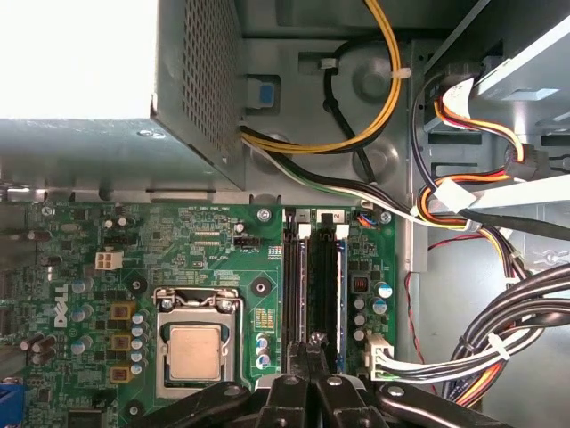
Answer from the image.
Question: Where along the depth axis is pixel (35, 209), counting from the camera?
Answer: 21.5 centimetres

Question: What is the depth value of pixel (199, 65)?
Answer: 10.7 centimetres

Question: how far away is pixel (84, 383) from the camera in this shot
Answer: 21.1 centimetres

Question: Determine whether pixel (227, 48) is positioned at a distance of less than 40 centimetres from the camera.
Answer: yes

